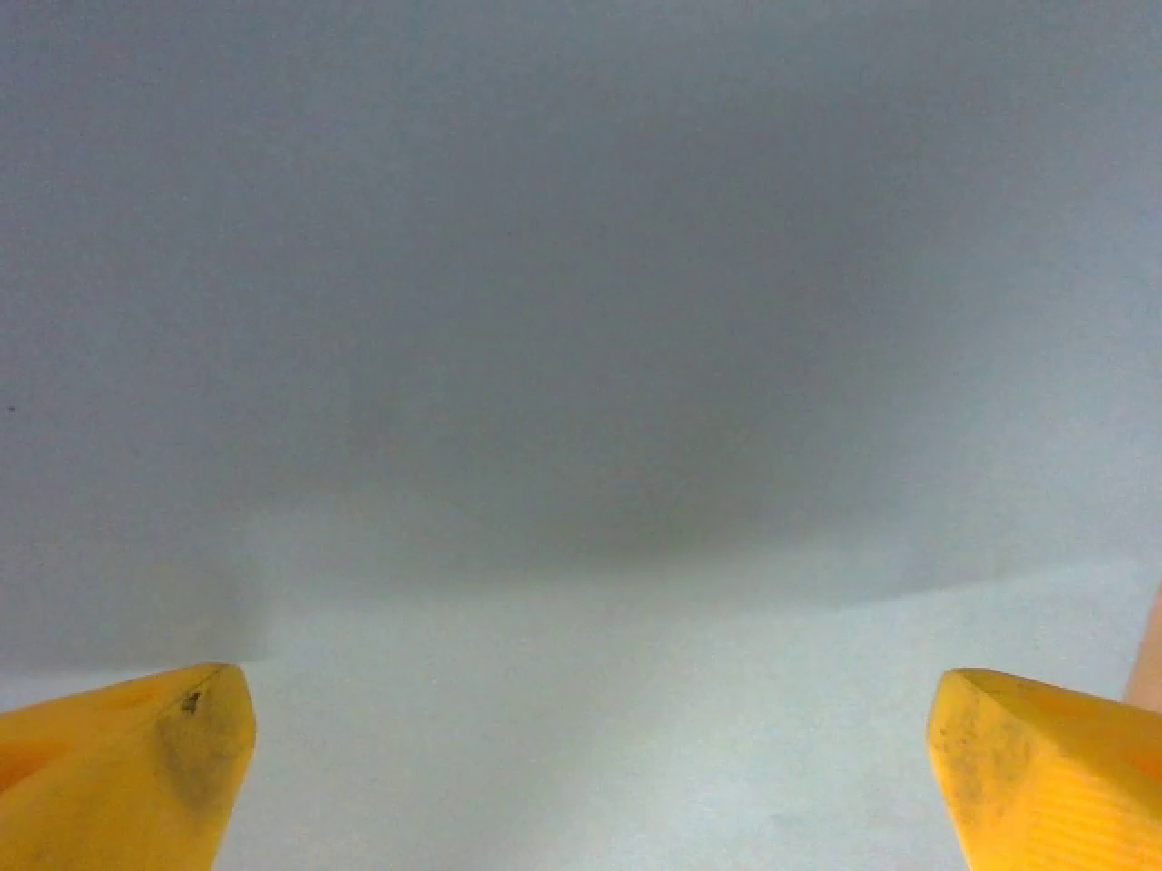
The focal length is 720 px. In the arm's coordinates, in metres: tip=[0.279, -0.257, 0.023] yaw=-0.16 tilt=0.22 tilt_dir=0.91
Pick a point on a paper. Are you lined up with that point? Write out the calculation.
Paper: pixel (581, 454)
Where the gripper would land: (581, 612)
Error right in the picture ≈ -0.001 m
Error up in the picture ≈ 0.025 m
Picture right, in the arm's axes = (cos(yaw), sin(yaw)) = (cos(-0.16), sin(-0.16)) = (0.987, -0.159)
Picture up, in the arm's axes = (-sin(yaw), cos(yaw)) = (0.159, 0.987)
Move = error right * picture right + error up * picture up = -0.001 * (0.987, -0.159) + 0.025 * (0.159, 0.987) = (0.003, 0.025) m
Goal = tip + move = (0.279, -0.257) + (0.003, 0.025) = (0.282, -0.232) m
Length of the move = sqrt(0.003^2 + 0.025^2) = 0.025 m
Lined up (within 0.02 m)? 0.025 >= 0.02, so no
